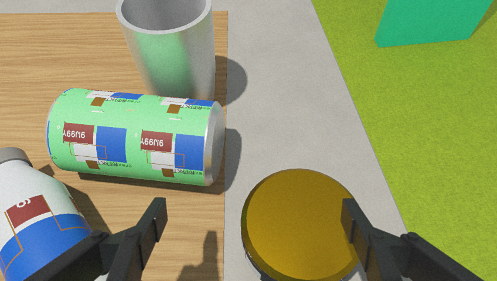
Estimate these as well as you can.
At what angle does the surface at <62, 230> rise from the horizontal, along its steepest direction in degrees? 36
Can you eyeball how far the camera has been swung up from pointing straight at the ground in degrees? 35
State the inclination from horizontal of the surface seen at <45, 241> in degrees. 13
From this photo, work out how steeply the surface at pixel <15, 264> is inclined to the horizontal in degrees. 29
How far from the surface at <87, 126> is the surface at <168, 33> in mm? 86
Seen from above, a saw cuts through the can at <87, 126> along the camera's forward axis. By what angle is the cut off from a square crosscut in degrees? 7
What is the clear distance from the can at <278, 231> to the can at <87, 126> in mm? 29
